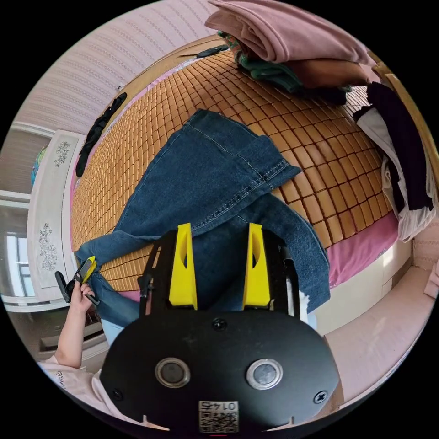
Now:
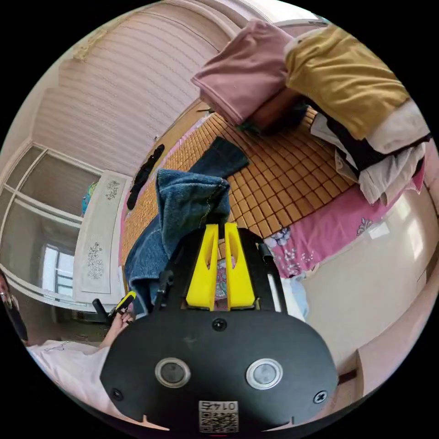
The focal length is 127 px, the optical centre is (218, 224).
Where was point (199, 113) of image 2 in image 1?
[182, 58]
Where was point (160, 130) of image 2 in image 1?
[127, 78]
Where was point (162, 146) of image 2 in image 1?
[124, 95]
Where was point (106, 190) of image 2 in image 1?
[55, 154]
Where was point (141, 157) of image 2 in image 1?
[98, 110]
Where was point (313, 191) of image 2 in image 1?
[358, 204]
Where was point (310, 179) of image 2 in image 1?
[357, 186]
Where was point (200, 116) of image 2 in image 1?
[182, 61]
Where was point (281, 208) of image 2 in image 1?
[320, 218]
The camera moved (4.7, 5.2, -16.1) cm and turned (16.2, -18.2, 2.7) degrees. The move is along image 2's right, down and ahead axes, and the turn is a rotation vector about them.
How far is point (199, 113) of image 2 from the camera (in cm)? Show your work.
Match in image 1: (182, 58)
Lens distortion: too large to triangulate
Estimated depth ≈ 80.3 cm
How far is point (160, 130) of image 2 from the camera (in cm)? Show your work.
Match in image 1: (127, 78)
Lens distortion: too large to triangulate
Estimated depth ≈ 141.0 cm
